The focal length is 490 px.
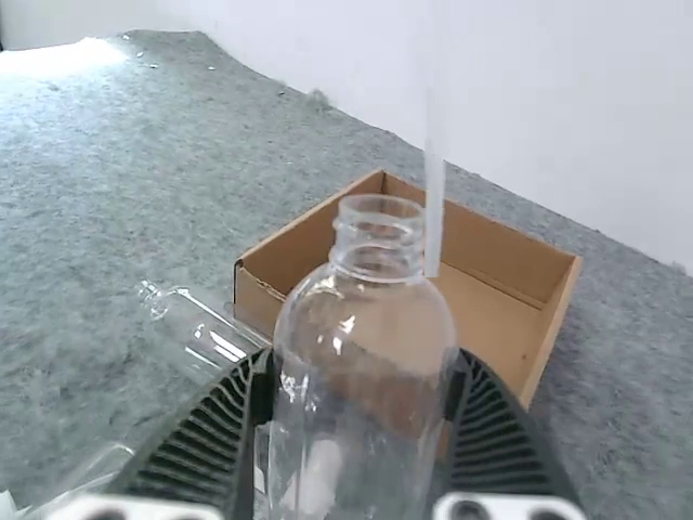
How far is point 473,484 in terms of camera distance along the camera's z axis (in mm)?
84

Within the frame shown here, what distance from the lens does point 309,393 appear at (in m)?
0.113

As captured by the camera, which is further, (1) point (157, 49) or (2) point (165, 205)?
(1) point (157, 49)

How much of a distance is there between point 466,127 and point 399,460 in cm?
41.8

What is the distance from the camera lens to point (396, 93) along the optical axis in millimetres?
516

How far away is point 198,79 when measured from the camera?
22.53 inches

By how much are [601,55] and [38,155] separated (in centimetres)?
45.4

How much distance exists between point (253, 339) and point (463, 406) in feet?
0.568

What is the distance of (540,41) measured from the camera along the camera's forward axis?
410mm

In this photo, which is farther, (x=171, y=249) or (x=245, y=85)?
(x=245, y=85)

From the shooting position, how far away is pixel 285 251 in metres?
0.286

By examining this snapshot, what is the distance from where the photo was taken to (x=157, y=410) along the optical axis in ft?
0.764

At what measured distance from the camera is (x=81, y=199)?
0.354 m

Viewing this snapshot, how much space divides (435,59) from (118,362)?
38.8cm

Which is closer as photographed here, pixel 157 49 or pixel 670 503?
pixel 670 503

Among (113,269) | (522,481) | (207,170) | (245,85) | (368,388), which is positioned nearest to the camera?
(522,481)

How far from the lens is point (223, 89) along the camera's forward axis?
56.1 cm

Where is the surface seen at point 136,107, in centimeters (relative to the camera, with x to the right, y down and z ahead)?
(-21.9, -15.2, 48.7)

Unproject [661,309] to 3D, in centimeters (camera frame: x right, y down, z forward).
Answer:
(22.7, 3.6, 36.6)

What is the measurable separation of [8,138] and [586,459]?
1.573 feet

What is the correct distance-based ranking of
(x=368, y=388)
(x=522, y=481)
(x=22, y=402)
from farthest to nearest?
1. (x=22, y=402)
2. (x=368, y=388)
3. (x=522, y=481)

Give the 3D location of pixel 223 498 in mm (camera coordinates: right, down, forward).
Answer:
(-22, 39, 79)

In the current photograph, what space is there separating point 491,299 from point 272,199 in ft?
0.617
